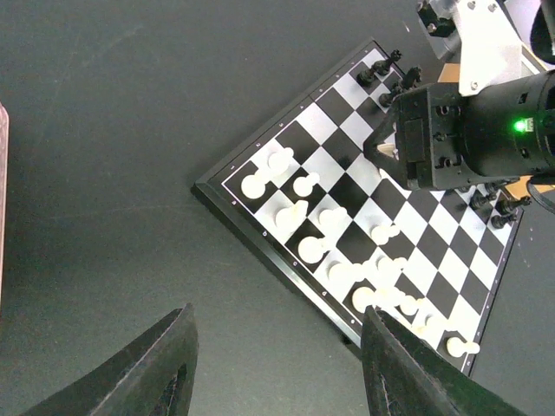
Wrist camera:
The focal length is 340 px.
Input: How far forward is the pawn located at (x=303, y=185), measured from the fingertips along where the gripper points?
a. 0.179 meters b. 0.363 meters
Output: a
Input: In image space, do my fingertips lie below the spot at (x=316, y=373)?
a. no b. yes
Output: a
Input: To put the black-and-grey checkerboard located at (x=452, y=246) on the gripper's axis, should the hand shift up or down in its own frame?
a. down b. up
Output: a
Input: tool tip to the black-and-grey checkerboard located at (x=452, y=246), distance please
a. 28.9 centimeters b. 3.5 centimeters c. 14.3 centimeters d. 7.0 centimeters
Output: a
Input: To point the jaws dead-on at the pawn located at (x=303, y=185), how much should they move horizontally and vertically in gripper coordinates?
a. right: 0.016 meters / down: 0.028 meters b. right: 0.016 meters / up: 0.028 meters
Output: a
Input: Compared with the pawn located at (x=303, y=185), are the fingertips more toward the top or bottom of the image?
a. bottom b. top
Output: a
